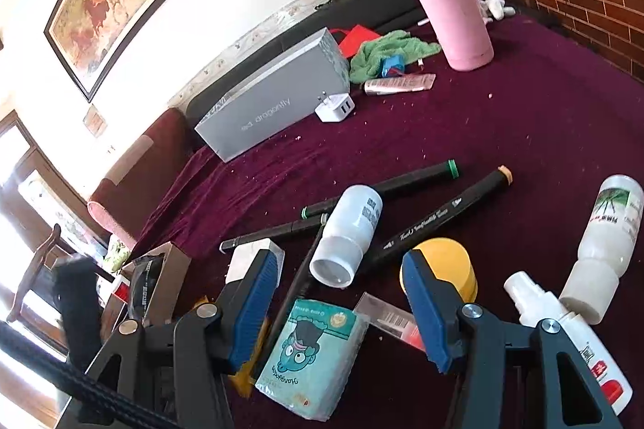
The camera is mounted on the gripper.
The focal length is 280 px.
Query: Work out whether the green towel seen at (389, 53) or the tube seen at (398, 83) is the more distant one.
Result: My answer is the green towel.
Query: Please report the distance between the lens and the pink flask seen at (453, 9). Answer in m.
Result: It's roughly 0.256 m from the lens.
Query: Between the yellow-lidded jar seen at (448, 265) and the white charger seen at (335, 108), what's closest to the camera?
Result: The nearer one is the yellow-lidded jar.
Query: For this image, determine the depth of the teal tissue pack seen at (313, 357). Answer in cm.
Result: Its depth is about 14.3 cm.
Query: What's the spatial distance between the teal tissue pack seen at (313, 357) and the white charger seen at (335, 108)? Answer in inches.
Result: Roughly 12.0 in.
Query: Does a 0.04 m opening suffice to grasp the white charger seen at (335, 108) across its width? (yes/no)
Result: no
